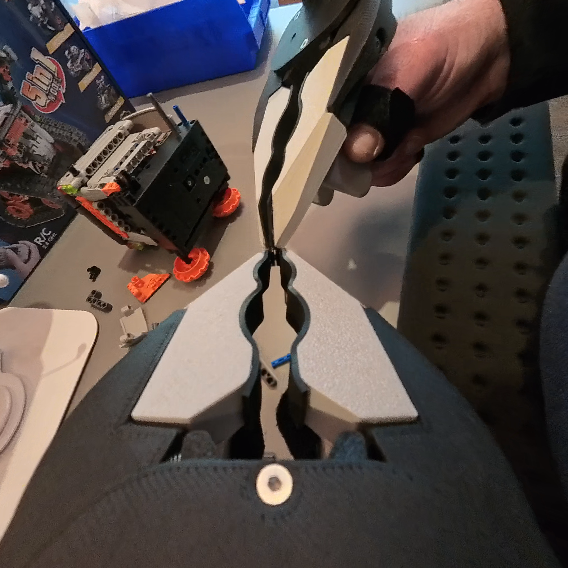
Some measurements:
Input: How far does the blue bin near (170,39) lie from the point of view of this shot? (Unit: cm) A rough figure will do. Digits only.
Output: 41
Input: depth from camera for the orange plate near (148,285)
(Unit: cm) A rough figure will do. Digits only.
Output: 30
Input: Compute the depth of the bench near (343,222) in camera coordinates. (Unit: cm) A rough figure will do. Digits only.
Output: 28
